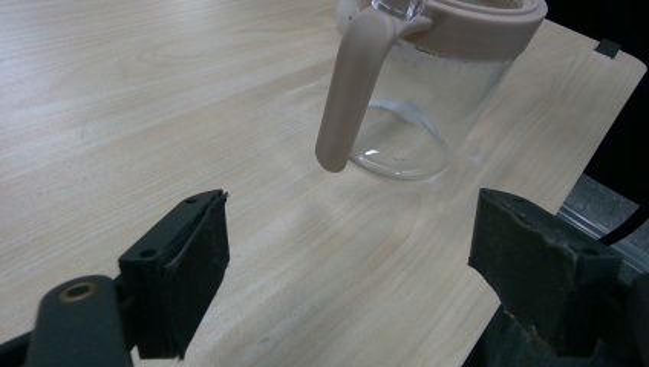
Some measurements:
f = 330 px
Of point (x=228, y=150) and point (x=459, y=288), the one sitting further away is point (x=228, y=150).
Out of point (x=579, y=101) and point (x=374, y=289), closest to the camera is point (x=374, y=289).
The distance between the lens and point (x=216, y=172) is 17.3 cm.
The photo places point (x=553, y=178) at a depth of 21.3 cm.
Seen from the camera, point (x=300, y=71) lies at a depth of 24.9 cm.
